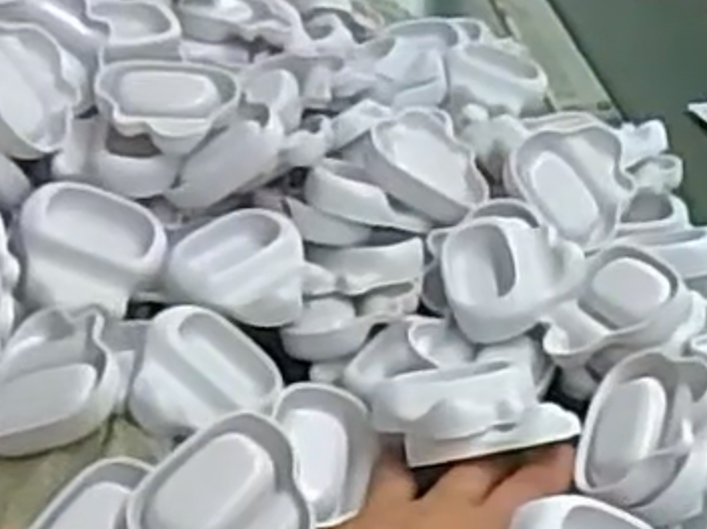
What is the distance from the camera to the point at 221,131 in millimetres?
606

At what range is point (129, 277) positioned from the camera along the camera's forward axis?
0.57 metres

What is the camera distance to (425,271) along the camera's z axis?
0.60 metres

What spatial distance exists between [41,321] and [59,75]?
127 mm

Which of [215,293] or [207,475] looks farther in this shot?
[215,293]

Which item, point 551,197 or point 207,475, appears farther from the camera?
point 551,197

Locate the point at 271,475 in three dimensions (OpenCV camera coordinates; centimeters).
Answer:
(-2.9, 7.7, 48.1)

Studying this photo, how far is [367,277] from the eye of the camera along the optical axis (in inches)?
23.24

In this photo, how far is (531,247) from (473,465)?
133 mm

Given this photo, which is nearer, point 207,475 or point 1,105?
point 207,475

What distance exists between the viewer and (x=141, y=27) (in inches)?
26.16

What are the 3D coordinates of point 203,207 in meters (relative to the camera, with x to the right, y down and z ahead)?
(-0.068, -0.026, 0.608)

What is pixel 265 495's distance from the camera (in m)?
0.48

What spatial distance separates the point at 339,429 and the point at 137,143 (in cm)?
16.6

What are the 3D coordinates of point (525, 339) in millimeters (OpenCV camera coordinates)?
(75, 33, 560)

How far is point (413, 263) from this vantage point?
0.59 meters

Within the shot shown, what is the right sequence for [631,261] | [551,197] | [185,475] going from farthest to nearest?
[551,197] → [631,261] → [185,475]

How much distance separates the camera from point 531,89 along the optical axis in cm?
74.4

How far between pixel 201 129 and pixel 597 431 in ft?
0.77

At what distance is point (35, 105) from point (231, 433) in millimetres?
195

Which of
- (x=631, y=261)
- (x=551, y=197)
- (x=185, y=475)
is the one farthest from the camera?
(x=551, y=197)

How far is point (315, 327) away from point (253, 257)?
4.2cm

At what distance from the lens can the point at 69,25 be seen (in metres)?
0.63
